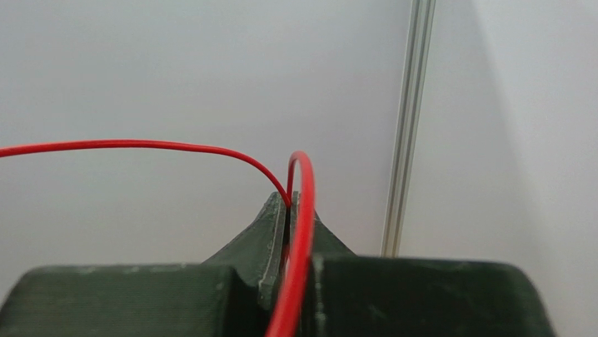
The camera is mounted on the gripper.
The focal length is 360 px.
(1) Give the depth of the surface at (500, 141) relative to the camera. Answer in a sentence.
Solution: Seen from the camera, the surface at (500, 141) lies at a depth of 23.9 inches.
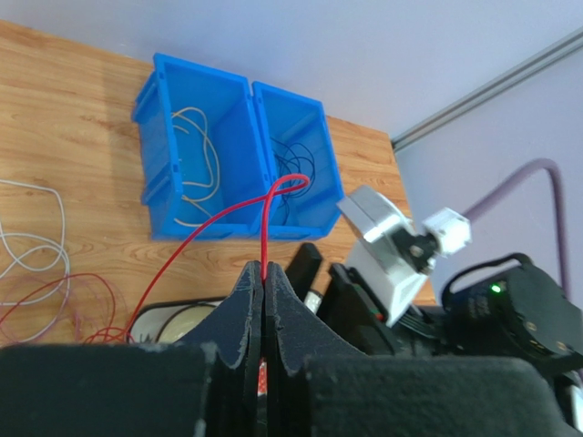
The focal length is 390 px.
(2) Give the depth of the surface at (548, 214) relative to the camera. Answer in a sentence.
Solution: Seen from the camera, the surface at (548, 214) lies at a depth of 33.1 inches.
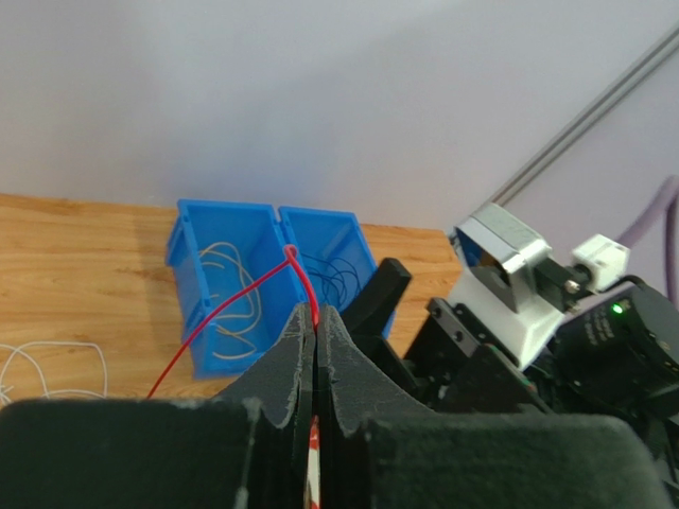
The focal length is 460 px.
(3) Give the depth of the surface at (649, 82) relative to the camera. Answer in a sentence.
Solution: Seen from the camera, the surface at (649, 82) lies at a depth of 33.7 inches.
